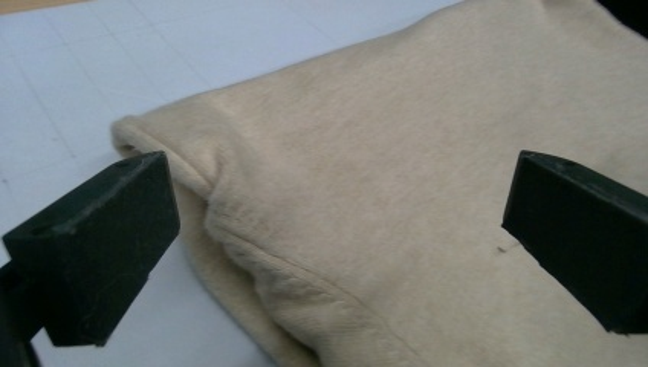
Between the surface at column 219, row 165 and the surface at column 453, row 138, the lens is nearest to the surface at column 219, row 165.
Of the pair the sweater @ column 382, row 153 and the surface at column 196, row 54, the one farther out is the surface at column 196, row 54.
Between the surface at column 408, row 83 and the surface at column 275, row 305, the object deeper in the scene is the surface at column 408, row 83.
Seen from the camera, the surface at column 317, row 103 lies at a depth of 0.20m.
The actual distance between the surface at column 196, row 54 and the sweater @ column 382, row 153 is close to 0.16m.
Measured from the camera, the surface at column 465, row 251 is 0.17m away.
